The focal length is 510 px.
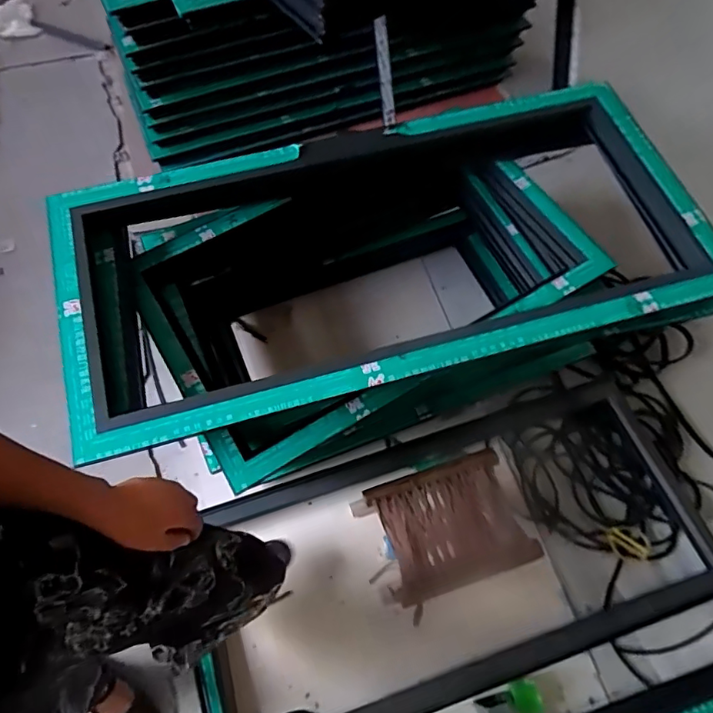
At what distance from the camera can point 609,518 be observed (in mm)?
1501

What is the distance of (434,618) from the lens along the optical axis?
133.7 centimetres

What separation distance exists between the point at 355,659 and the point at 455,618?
266mm

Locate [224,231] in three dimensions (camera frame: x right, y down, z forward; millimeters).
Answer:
(-317, -300, 1184)

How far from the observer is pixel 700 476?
5.196ft

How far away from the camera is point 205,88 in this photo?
1.554m

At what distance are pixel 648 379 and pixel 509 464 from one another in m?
0.528

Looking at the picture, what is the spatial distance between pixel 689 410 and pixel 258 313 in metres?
1.312

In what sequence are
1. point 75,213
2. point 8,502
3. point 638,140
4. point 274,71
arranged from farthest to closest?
point 274,71 → point 638,140 → point 75,213 → point 8,502

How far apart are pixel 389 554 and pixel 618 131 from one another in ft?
3.809

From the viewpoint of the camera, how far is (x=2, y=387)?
1.524 metres

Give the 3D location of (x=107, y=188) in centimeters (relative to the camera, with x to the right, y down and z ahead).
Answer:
(-53.7, -36.2, 103.0)

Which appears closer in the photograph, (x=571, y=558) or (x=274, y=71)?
(x=571, y=558)

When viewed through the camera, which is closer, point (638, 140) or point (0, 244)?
point (638, 140)

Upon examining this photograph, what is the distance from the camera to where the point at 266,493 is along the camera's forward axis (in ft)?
4.456

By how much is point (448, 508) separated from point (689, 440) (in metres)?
0.855

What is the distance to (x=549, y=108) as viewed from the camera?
4.068ft

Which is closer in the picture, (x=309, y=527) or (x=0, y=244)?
(x=309, y=527)

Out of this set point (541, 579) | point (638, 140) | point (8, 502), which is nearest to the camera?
point (8, 502)

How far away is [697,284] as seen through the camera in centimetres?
109.2

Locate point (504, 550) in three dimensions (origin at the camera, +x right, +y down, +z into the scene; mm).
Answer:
(308, 413, 1172)

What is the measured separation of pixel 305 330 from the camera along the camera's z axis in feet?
5.273

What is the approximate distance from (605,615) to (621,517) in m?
0.267
